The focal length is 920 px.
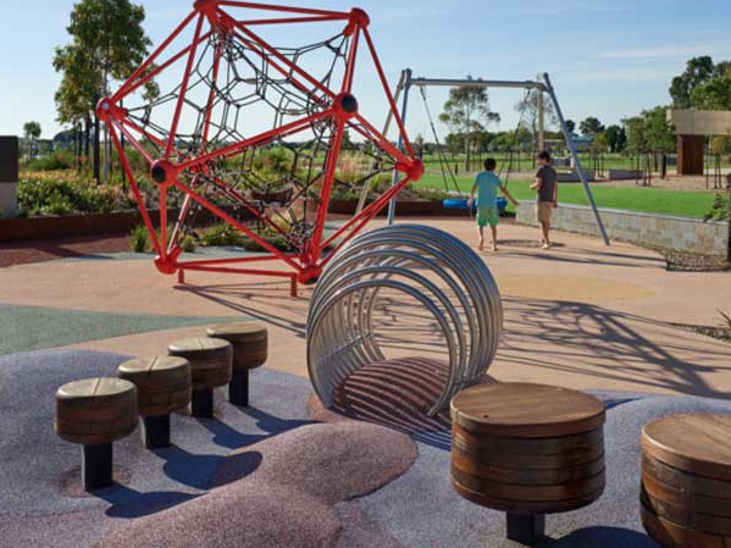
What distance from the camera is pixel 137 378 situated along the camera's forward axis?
18.5 ft

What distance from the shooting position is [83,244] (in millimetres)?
17141

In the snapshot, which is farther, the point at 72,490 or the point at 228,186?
the point at 228,186

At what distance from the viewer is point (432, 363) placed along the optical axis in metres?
7.51

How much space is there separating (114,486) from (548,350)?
14.8 feet

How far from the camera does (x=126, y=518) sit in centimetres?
470

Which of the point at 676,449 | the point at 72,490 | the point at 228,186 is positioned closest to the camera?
the point at 676,449

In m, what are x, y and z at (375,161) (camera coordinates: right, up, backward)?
(0.16, 1.80, -14.68)

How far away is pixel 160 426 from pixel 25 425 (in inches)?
32.8

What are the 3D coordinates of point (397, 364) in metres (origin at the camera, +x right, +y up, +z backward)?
(0.26, -0.74, -7.51)

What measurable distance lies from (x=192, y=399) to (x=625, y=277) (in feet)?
26.7

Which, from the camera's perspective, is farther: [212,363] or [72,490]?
[212,363]

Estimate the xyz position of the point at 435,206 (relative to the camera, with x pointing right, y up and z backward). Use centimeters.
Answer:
(193, 186, -2535)

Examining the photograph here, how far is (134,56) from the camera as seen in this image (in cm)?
3294

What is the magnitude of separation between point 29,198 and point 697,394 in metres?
15.8

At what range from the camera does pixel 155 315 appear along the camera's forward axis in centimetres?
1017

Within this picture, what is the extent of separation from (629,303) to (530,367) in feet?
11.7

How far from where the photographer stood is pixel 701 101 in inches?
2848

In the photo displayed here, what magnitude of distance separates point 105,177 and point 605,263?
1618 centimetres

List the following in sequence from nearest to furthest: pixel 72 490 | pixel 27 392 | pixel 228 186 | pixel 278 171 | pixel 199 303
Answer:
pixel 72 490, pixel 27 392, pixel 199 303, pixel 228 186, pixel 278 171

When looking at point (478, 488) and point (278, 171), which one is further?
point (278, 171)

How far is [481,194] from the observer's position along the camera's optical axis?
631 inches

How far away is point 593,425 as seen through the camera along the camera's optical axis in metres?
4.10
